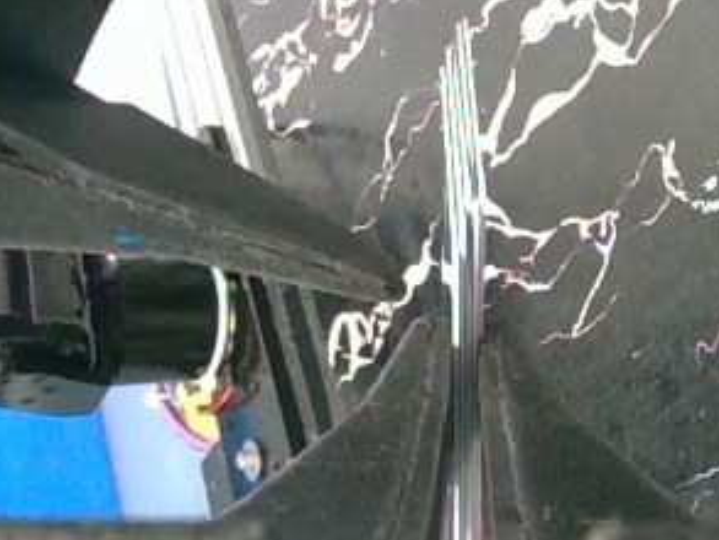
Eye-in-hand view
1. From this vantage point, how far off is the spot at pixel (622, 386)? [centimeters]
29.8
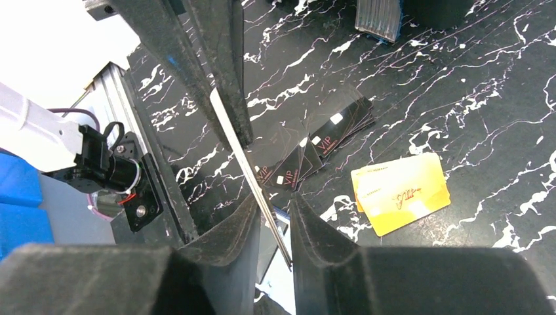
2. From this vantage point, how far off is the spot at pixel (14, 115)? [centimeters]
30.4
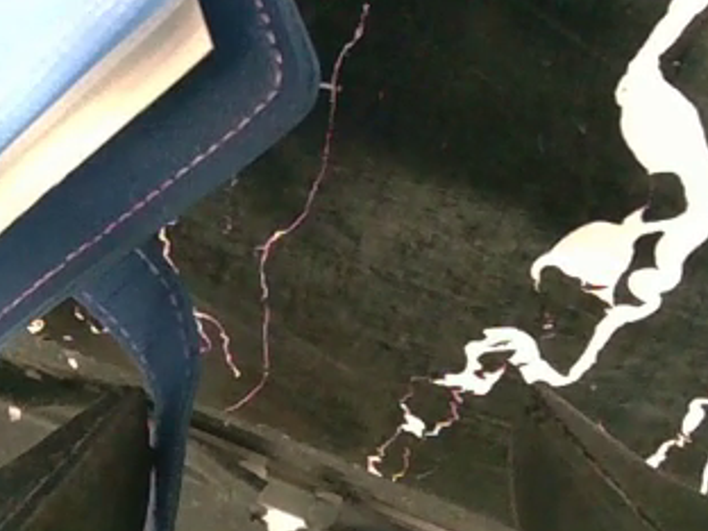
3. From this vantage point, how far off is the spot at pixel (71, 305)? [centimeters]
21.7
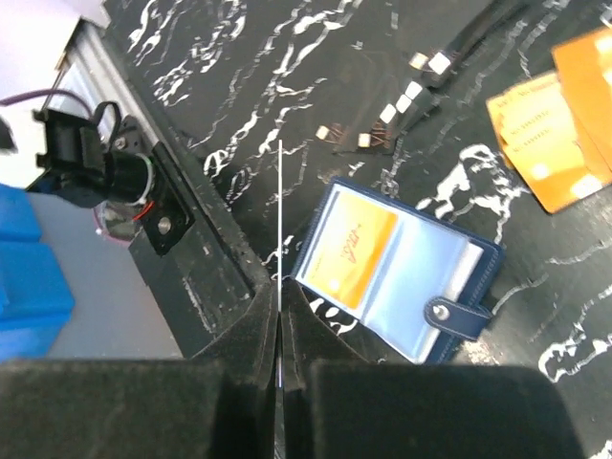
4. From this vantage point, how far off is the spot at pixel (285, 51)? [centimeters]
41.8
